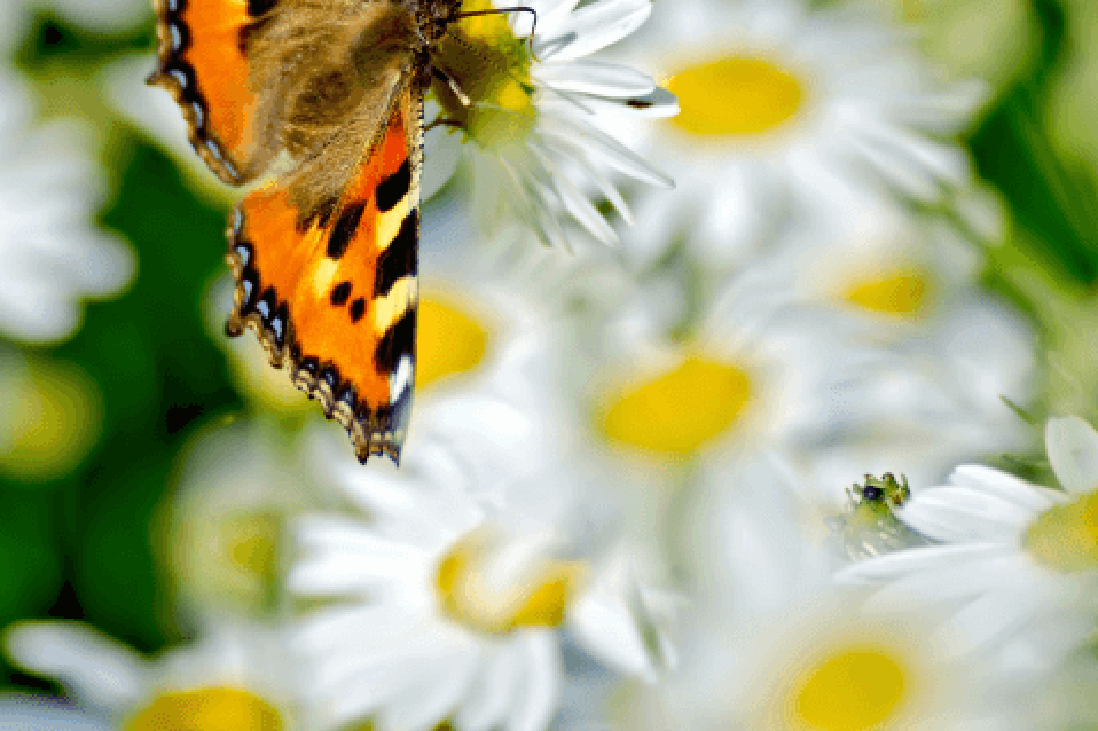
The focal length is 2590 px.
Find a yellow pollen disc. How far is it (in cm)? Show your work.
Location: (677, 406)
Opposite edges: (601, 431), (748, 383)
Apparent span = sqrt((748 - 601)**2 + (431 - 383)**2) = 155 px
True span ~ 1.1 cm
Depth = focal length * true span / apparent span = 2590 * 1.1 / 155 = 18.4 cm
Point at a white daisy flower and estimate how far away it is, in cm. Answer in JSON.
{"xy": [512, 65], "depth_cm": 16.0}
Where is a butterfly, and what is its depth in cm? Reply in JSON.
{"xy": [287, 85], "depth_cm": 17.7}
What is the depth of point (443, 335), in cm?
20.0
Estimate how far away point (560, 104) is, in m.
0.157
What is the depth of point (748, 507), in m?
0.167
